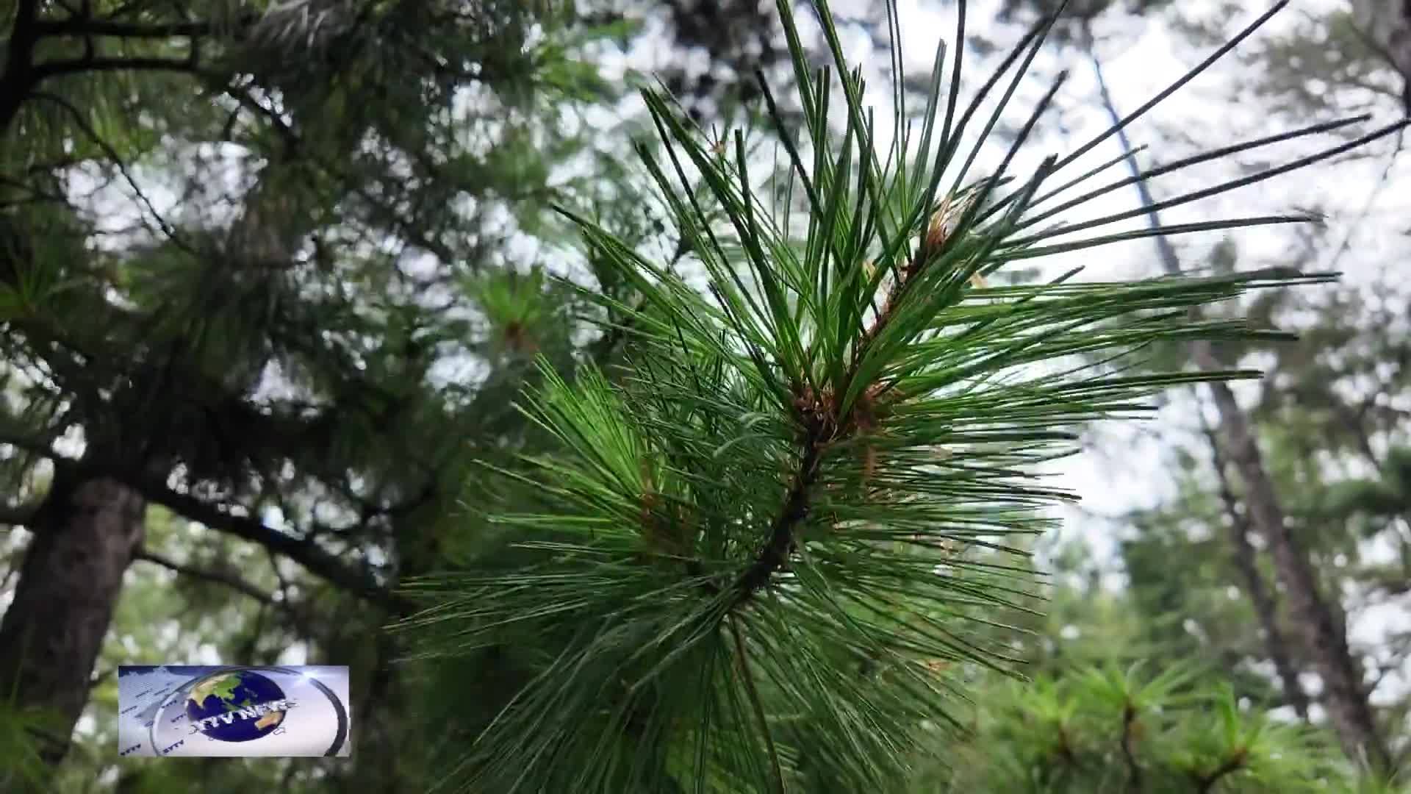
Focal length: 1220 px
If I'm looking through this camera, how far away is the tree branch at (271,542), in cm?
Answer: 361.7
